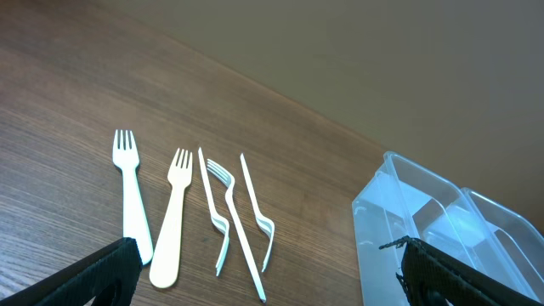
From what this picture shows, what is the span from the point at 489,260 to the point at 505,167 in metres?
0.419

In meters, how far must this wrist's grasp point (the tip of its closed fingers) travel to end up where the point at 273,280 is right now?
0.199

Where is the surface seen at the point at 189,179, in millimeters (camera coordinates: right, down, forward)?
(-95, 30, 315)

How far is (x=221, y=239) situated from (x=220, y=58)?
0.421 m

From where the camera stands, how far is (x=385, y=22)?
49.7 centimetres

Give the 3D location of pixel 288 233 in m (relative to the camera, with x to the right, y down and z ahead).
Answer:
(0.018, 0.094, 0.326)

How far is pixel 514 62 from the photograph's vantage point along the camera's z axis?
0.500 meters

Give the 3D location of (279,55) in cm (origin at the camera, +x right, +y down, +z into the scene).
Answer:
(1.3, -20.0, 56.1)

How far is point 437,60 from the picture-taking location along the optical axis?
519mm

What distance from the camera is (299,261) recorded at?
304 millimetres

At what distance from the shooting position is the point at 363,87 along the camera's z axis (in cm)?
57.2

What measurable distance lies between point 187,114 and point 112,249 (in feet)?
1.140

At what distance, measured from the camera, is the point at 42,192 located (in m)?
0.235

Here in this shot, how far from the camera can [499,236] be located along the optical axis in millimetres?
437

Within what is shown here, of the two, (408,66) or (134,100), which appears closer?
(134,100)

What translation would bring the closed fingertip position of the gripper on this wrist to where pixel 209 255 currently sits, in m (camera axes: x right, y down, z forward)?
(-0.059, 0.063, 0.166)

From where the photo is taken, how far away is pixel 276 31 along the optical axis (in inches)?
21.10

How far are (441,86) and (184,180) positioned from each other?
0.520 meters

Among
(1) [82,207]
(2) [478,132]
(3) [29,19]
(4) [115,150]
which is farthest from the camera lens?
(2) [478,132]

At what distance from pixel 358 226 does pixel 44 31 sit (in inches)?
20.92

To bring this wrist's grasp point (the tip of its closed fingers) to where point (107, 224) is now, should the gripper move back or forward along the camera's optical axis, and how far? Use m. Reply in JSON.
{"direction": "forward", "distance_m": 0.145}

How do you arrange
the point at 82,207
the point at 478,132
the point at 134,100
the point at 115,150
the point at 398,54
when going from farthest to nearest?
the point at 478,132
the point at 398,54
the point at 134,100
the point at 115,150
the point at 82,207

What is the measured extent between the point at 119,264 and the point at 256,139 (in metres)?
0.362

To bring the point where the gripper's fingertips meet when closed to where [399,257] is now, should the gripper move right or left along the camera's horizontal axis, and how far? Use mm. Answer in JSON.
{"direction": "right", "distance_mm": 127}

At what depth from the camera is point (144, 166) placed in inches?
11.96

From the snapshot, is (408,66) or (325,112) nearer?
(408,66)

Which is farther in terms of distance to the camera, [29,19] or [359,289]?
[29,19]
